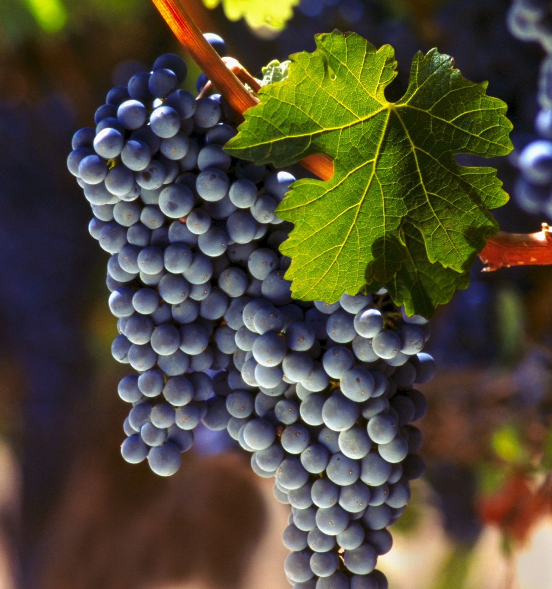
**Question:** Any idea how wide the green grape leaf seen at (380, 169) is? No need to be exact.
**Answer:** 102 mm

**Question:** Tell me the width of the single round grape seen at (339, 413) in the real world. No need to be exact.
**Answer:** 13 mm

